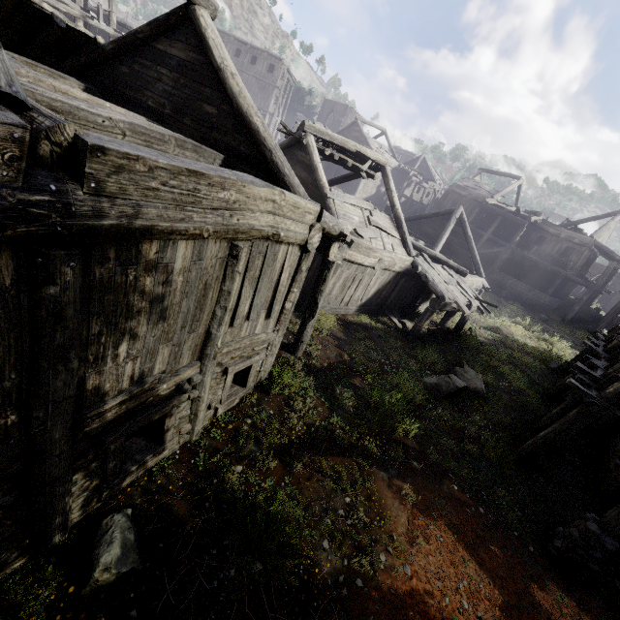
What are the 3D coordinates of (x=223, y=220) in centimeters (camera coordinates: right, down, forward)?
(-112, -115, 399)

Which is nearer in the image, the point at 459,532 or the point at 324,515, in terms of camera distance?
the point at 324,515

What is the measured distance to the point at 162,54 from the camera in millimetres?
7180

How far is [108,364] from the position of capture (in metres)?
3.61

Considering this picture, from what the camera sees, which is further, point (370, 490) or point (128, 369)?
point (370, 490)

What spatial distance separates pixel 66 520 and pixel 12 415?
2230mm

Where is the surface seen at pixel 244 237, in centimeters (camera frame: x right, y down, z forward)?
(-96, -106, 457)

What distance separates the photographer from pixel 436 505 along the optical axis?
23.9 feet

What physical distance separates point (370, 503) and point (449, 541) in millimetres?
1869

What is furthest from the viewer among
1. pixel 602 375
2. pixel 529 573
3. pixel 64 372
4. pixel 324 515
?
pixel 602 375

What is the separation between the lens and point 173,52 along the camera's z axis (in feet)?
23.1

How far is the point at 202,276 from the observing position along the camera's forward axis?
4297 mm

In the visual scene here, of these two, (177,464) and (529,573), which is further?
(529,573)

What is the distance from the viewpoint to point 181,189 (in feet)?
10.8

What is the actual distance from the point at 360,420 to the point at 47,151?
8.41 m

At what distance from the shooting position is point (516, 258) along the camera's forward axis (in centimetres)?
3014

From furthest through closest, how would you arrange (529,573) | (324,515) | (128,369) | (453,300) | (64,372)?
(453,300) > (529,573) > (324,515) > (128,369) > (64,372)

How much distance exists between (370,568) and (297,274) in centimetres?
575

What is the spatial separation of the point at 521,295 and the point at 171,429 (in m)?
30.3

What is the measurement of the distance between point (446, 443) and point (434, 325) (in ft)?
30.7

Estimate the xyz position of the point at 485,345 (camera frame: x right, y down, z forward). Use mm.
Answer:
(9297, 1870, 16391)

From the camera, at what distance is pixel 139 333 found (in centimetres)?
380

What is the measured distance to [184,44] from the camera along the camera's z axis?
22.6ft
